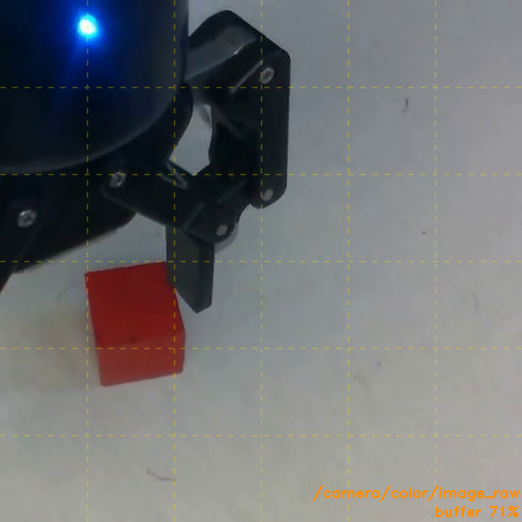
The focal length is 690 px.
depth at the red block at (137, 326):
0.373 m
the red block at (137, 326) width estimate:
0.049 m
